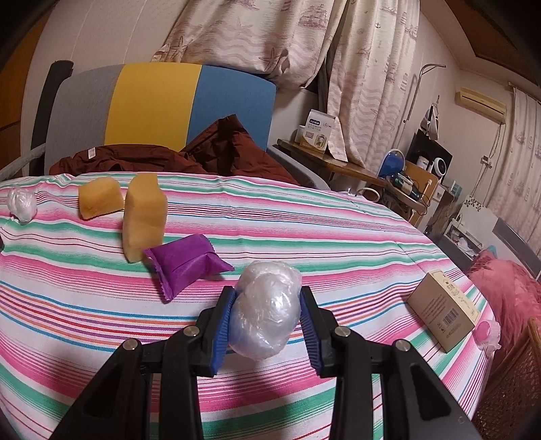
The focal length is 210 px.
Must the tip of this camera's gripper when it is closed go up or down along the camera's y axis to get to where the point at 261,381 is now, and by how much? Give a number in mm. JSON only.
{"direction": "down", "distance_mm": 57}

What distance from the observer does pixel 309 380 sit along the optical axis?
0.116m

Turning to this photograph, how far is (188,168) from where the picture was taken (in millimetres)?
474

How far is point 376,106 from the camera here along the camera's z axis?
3.560ft

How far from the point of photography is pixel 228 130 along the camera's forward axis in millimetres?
657

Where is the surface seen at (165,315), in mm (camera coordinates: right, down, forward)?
(-74, 58, 132)

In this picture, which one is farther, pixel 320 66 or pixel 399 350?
pixel 320 66

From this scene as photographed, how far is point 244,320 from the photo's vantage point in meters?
0.092

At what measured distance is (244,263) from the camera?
0.208 m

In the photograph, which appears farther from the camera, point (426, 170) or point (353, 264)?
point (426, 170)

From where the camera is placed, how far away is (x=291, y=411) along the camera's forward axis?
9.3cm

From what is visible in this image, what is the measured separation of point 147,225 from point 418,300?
1.004ft

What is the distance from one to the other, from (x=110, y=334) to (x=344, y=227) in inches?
14.15

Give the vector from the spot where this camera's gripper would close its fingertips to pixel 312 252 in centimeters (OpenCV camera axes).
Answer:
(5.9, -1.6, 12.9)

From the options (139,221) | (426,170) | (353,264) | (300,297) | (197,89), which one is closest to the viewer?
(300,297)

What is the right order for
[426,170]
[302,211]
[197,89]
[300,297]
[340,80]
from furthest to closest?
[426,170] > [340,80] > [197,89] > [302,211] > [300,297]

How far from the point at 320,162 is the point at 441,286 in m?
0.800

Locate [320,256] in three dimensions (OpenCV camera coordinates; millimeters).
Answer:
(69, 25, 254)

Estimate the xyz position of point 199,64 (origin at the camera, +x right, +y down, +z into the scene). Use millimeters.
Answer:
(-315, -819, 698)

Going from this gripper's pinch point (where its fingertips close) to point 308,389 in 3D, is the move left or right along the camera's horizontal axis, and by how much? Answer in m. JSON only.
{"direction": "right", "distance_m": 0.028}

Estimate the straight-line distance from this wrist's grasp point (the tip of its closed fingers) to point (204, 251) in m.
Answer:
0.064

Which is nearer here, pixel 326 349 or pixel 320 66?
pixel 326 349

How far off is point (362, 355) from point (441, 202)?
8.964ft

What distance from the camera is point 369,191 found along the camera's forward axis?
3.193 feet

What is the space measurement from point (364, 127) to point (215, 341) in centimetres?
150.8

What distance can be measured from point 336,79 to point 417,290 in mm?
1244

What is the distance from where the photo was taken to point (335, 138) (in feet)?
3.544
